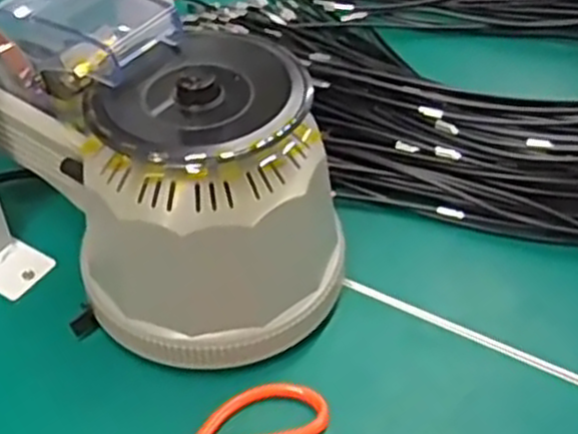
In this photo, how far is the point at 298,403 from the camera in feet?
1.416

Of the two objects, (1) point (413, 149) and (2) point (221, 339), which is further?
(1) point (413, 149)

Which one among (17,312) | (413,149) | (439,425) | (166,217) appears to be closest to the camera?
(166,217)

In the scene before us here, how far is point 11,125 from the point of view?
1.557 feet

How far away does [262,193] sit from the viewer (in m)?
0.396

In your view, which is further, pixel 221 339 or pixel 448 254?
pixel 448 254

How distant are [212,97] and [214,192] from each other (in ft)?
0.176

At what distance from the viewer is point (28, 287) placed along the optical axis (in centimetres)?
49.7

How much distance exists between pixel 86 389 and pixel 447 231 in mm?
254

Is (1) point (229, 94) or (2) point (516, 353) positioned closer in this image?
(1) point (229, 94)

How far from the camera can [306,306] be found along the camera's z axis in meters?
0.449

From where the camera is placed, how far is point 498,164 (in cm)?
52.4

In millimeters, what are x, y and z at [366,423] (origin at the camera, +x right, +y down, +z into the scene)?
(43, 114, 437)

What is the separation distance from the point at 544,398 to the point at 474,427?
4.5 cm

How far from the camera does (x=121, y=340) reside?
45.2 cm

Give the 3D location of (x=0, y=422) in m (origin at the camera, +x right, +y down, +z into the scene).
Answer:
(-0.161, 0.114, 0.430)

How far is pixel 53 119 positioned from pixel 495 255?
0.966 ft

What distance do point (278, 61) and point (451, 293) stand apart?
188 mm

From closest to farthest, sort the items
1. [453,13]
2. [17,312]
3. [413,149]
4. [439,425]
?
[439,425], [17,312], [413,149], [453,13]

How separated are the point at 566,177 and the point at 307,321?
0.199m

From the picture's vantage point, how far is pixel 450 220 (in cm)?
53.1

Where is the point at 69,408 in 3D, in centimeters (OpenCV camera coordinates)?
(-12.4, 10.8, 43.8)

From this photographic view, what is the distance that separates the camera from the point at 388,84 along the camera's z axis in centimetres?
56.9
